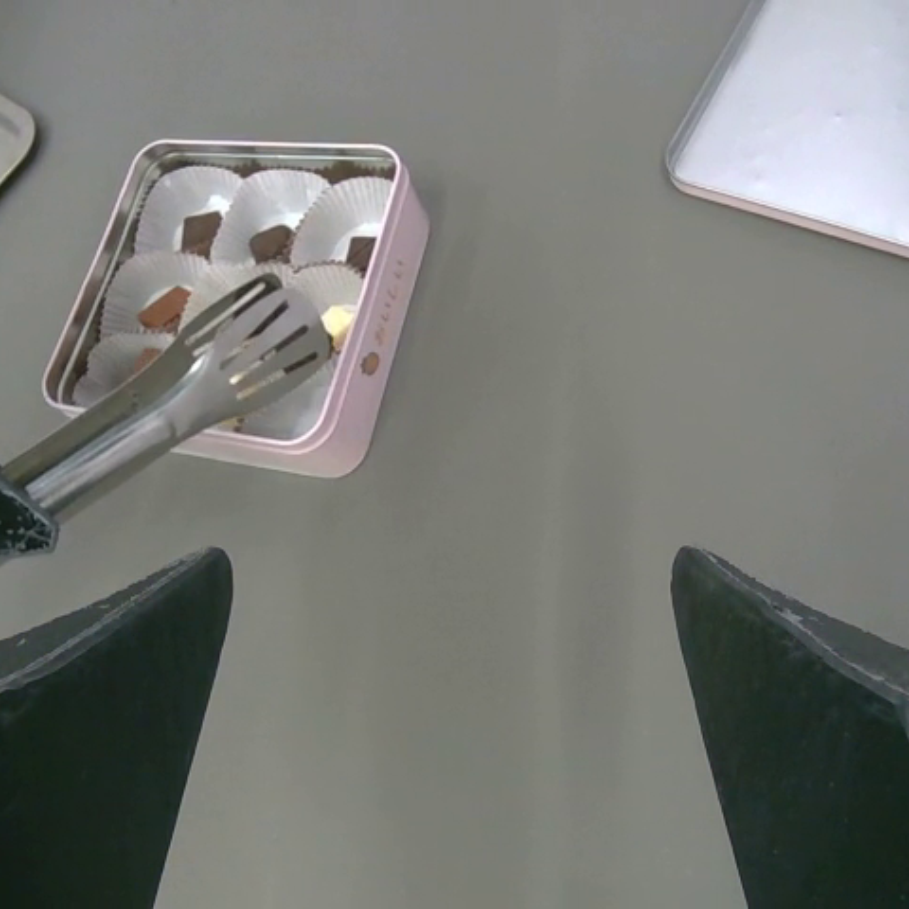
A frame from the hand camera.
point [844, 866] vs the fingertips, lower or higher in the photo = lower
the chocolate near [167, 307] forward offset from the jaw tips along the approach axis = 28 cm
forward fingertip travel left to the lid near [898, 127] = 31 cm
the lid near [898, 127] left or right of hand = right
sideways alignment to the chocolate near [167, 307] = left: 18 cm
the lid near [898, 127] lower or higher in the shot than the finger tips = higher
